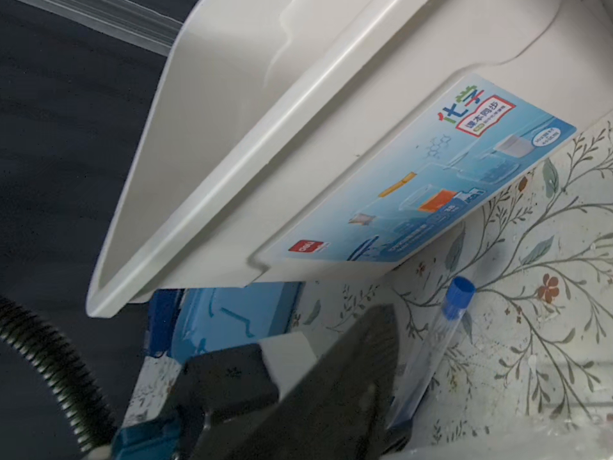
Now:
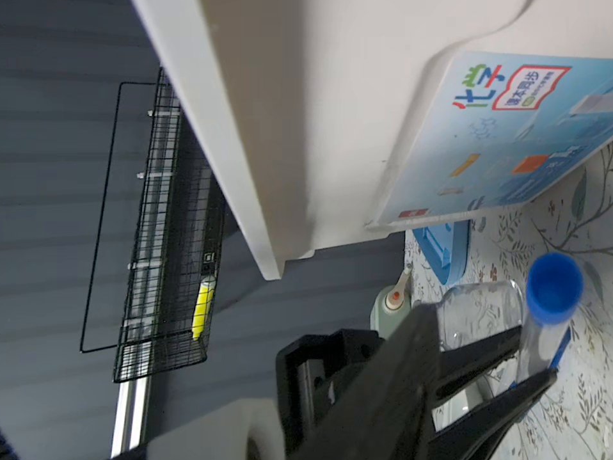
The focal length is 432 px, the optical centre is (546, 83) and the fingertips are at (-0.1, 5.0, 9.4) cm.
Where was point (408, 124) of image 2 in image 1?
[401, 123]
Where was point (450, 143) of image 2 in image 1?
[407, 154]
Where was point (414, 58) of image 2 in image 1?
[451, 66]
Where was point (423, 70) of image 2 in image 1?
[446, 78]
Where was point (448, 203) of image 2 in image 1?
[346, 238]
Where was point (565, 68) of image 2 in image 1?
[512, 106]
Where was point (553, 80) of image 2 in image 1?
[501, 113]
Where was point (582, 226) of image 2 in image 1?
[456, 275]
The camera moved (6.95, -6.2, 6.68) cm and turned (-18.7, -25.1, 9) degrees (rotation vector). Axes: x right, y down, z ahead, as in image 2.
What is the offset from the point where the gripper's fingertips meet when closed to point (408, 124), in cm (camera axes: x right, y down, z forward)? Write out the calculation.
Same point in image 1: (401, 123)
Lens distortion: small
Corrected for the turn = (401, 123) rotated by (18.7, 25.1, -9) degrees = (592, -13)
Disparity in x = 592 - 408 = 184 px
Pixels from centre = 592 - 546 = 46 px
Depth = (focal length * move right - pixels from centre * move ahead) / disparity = (432 * 6.95 - 46 * 6.68) / 184 = (3002.4 - 307.28) / 184 = 2695.12 / 184 = 14.6 cm
Right of the camera = (x - centre x) * depth / focal length = (408 - 546) * 14.6 / 432 = -4.7 cm
Down from the camera = (y - centre y) * depth / focal length = (124 - 83) * 14.6 / 432 = 1.4 cm
Offset = (right, down, depth) - fingertips = (-4.7, 1.4, 14.6) - (-0.1, 5.0, 9.4) = (-4.6, -3.6, 5.2) cm
Would the fingertips close on that exact spot? no
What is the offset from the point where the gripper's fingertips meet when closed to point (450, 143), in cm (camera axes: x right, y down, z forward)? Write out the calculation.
Same point in image 1: (407, 154)
Lens distortion: small
Corrected for the turn = (407, 154) rotated by (18.7, 25.1, -9) degrees = (603, 15)
Disparity in x = 603 - 450 = 153 px
Pixels from centre = 603 - 546 = 57 px
Depth = (focal length * move right - pixels from centre * move ahead) / disparity = (432 * 6.95 - 57 * 6.68) / 153 = (3002.4 - 380.76) / 153 = 2621.64 / 153 = 17.1 cm
Right of the camera ~ -3.8 cm
Down from the camera ~ 2.2 cm
Offset = (right, down, depth) - fingertips = (-3.8, 2.2, 17.1) - (-0.1, 5.0, 9.4) = (-3.7, -2.8, 7.7) cm
Would the fingertips close on that exact spot? no
